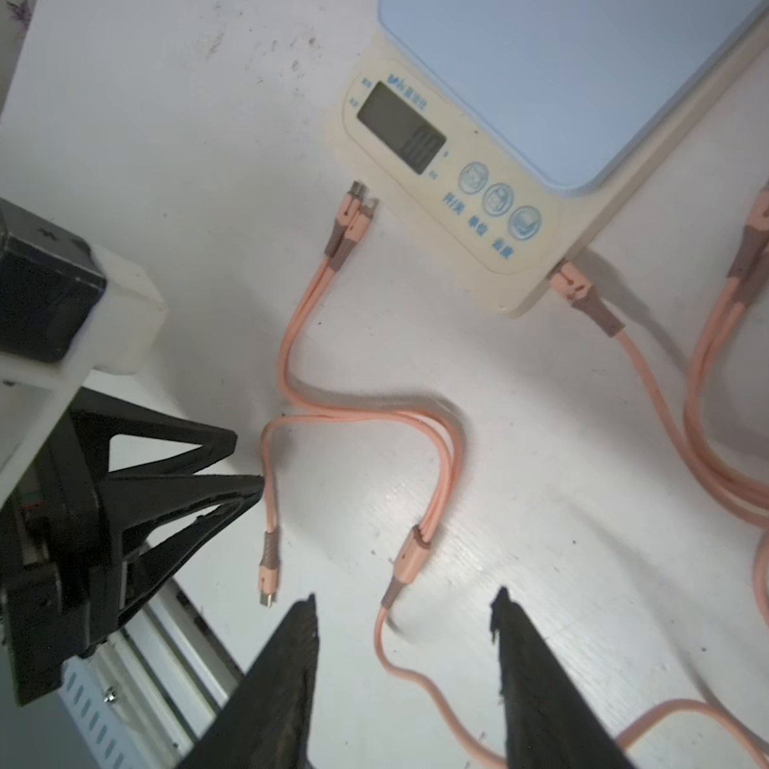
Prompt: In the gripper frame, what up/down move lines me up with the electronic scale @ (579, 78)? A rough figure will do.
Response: The gripper should go 11 centimeters up.

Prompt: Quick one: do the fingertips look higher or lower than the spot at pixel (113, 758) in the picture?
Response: The fingertips are higher in the picture.

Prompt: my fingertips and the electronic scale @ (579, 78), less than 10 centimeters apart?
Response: no

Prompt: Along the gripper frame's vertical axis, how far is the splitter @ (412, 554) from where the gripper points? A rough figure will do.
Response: Move the gripper 7 centimeters down.

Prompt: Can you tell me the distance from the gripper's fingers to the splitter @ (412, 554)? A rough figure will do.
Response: approx 11 centimeters

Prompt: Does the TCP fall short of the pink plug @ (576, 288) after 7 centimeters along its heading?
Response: yes

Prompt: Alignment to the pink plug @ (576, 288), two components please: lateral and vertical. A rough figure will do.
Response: Shift it 7 centimeters right and 4 centimeters up.

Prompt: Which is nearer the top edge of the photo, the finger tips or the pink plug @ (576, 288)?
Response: The pink plug @ (576, 288) is closer to the top edge than the finger tips.

